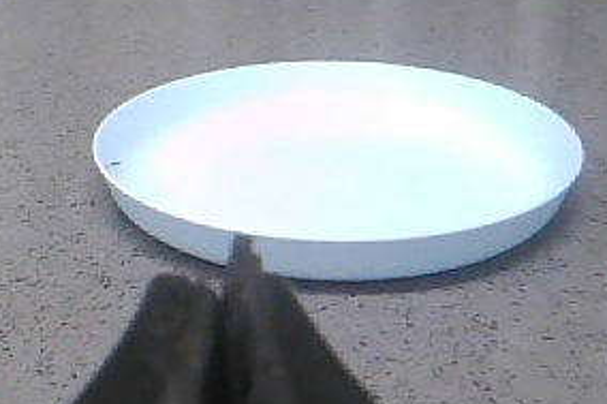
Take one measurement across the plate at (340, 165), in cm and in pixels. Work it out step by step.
Physical size ~ 17.6 cm
Edges: (99, 171), (580, 171)
Size in the image = 580 - 99 = 481 px
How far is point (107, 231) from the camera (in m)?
0.375
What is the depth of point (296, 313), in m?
0.108
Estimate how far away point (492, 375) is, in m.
0.288
